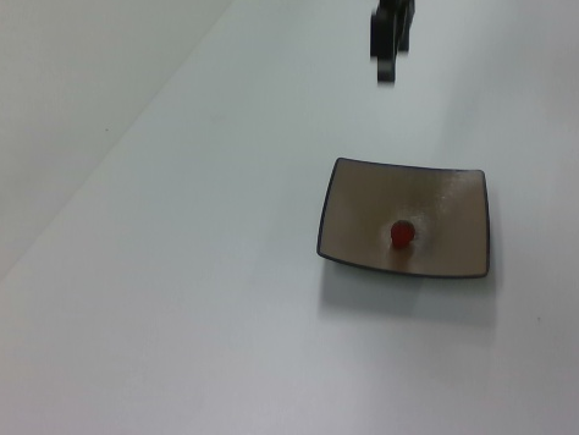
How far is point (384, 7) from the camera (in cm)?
89.0
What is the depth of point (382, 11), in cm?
87.7
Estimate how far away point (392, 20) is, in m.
0.863
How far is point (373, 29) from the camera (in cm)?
87.4
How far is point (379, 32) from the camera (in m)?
0.878
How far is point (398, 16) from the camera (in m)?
0.901
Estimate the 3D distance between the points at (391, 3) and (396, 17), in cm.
2.0
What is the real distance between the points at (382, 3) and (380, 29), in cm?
3.7
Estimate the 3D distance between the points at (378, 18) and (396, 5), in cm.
3.6
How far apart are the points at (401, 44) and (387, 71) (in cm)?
10.1
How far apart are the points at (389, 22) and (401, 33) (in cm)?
4.2
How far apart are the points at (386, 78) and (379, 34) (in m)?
0.067
